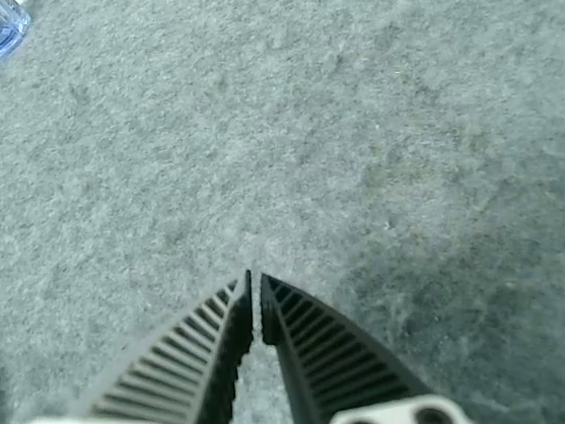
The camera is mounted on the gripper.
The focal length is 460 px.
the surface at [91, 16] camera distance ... 13.7 inches
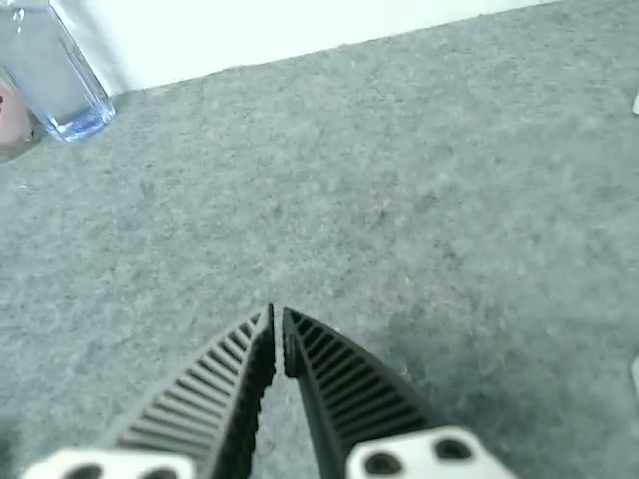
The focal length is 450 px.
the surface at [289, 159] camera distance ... 12.7 inches
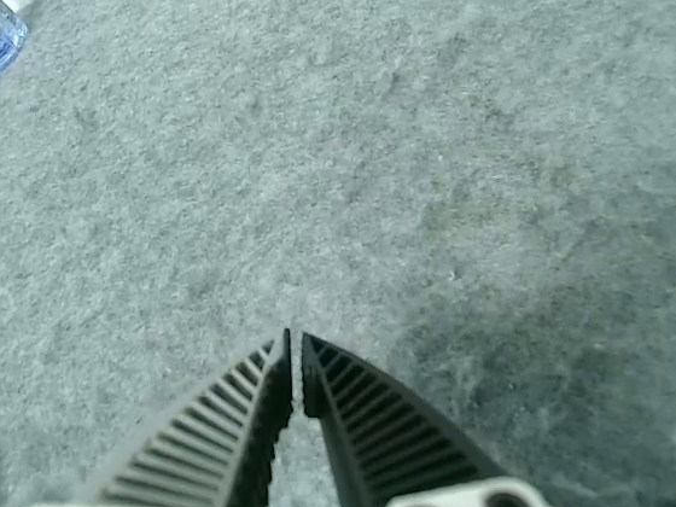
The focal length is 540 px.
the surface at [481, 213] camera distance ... 7.6 inches
